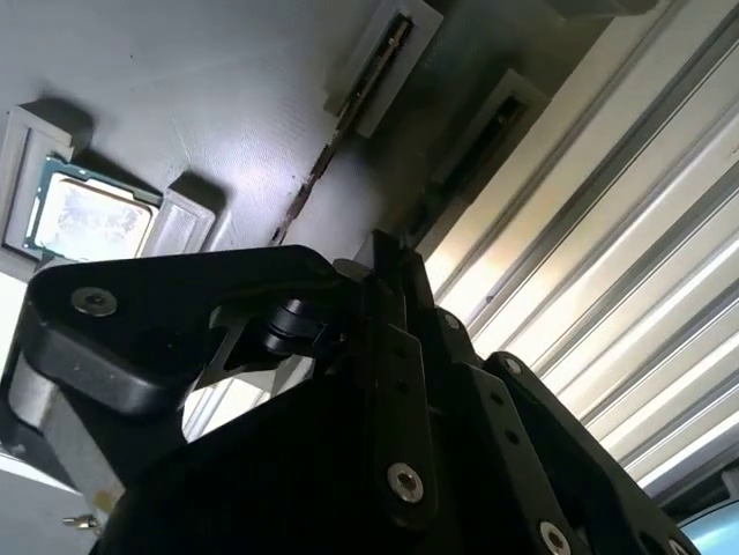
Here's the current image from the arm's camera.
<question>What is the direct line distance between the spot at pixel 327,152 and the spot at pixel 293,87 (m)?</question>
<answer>0.021</answer>
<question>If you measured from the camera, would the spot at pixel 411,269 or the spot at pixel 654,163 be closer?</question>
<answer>spot at pixel 411,269</answer>
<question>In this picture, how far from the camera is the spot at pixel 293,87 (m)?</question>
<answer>0.137</answer>
